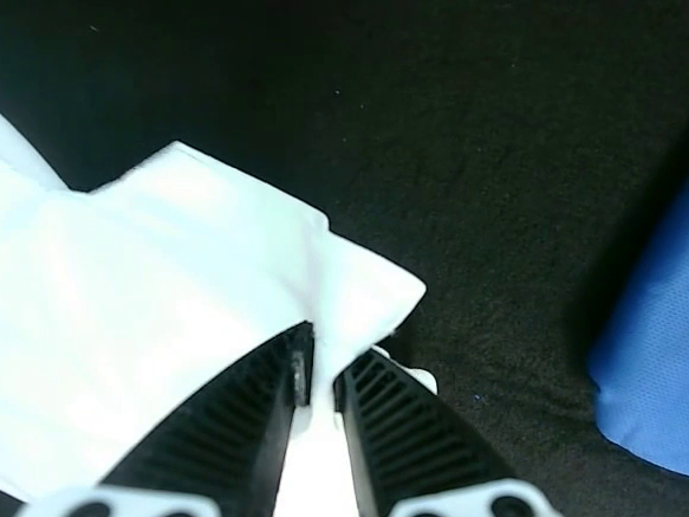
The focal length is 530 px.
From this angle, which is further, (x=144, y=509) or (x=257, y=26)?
(x=257, y=26)

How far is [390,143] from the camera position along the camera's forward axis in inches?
7.24

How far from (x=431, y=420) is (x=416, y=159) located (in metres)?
0.108

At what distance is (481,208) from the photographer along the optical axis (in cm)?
18.9

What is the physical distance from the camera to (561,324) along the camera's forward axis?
7.91 inches

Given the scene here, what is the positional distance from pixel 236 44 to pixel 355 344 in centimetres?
10.7

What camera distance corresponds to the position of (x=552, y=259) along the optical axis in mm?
194

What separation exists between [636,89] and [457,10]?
0.067m

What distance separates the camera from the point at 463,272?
0.641ft

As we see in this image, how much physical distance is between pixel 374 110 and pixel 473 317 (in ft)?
0.276

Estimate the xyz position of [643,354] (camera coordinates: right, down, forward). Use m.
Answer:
(0.102, 0.033, 0.180)

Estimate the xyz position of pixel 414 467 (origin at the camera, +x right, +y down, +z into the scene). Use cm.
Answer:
(1.2, 3.5, 8.8)

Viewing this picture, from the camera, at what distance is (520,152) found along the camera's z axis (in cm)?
18.5

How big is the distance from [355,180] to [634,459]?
162 millimetres

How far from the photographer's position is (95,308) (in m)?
0.161

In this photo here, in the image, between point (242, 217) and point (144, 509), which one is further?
point (242, 217)

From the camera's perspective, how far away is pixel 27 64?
177 millimetres

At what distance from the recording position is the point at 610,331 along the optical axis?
7.43 inches

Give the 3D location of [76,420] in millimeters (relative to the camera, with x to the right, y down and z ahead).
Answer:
(-83, 50, 168)

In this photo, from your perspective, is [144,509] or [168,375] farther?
[168,375]
